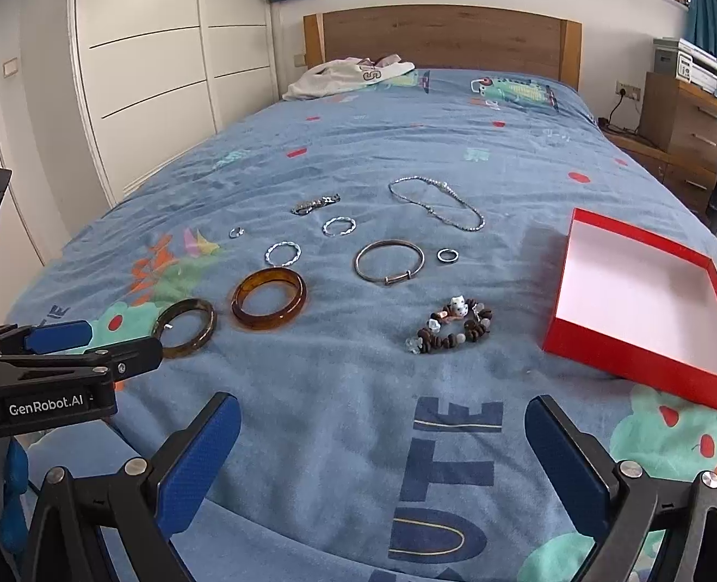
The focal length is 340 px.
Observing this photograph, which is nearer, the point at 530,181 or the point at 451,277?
the point at 451,277

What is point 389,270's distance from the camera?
0.325 metres

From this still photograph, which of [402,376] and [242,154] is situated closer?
[402,376]

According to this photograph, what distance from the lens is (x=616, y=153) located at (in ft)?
2.222

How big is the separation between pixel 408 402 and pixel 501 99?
53.28 inches

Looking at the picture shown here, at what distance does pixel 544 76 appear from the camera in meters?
1.320

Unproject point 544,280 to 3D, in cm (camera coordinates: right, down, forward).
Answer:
(17.9, -1.1, 28.9)

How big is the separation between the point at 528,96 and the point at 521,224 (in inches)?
45.29

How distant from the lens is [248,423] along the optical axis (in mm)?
219

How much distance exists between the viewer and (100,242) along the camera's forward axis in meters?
0.516

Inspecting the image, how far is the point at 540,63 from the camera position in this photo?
1.285 metres

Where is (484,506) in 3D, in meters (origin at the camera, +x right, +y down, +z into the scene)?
(0.073, 0.130, 0.161)

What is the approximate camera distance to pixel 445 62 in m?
1.467

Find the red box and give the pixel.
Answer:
(641,357)

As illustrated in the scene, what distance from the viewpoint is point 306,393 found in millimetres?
233

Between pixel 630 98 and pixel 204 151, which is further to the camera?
pixel 630 98

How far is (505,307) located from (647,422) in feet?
0.515

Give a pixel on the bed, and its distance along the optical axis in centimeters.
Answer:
(354,379), 23.8 centimeters

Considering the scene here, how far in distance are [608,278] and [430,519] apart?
0.973 ft

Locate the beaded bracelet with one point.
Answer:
(451, 327)
